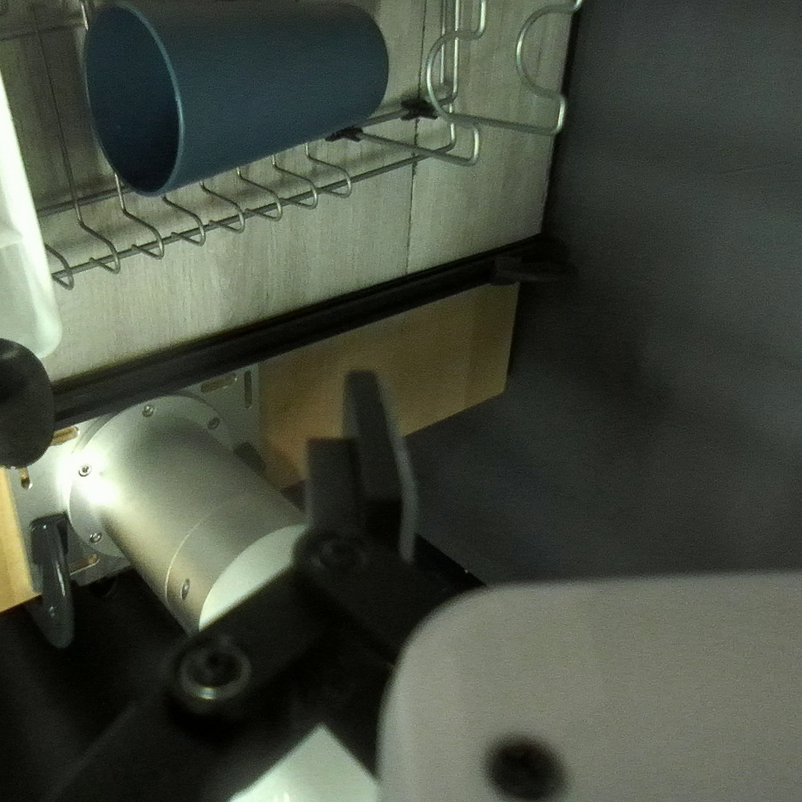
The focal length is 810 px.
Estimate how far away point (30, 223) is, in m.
0.340
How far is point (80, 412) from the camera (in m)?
0.502
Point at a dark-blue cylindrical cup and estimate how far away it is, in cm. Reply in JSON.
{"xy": [232, 79], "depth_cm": 37.3}
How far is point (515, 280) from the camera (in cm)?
67.1
